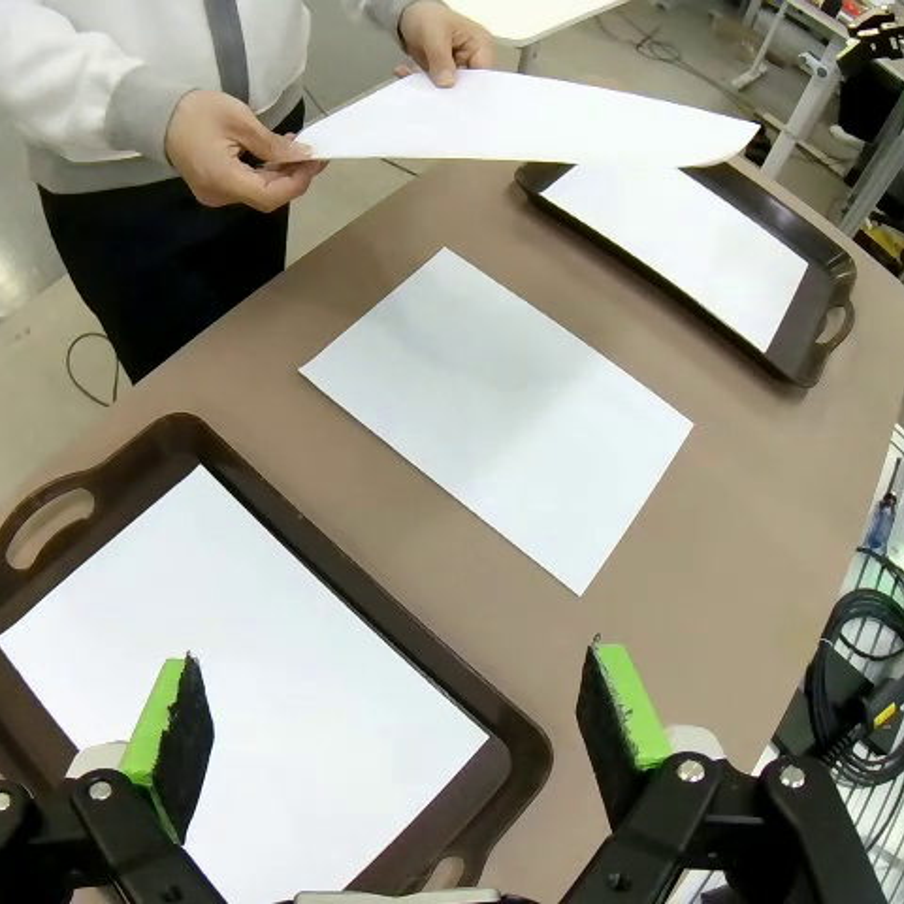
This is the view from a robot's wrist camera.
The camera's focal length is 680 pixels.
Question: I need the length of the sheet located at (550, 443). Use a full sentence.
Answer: Along its longest axis, the sheet located at (550, 443) measures 29 centimetres.

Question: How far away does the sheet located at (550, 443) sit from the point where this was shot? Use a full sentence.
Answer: Relative to the camera, the sheet located at (550, 443) sits at a depth of 56 centimetres.

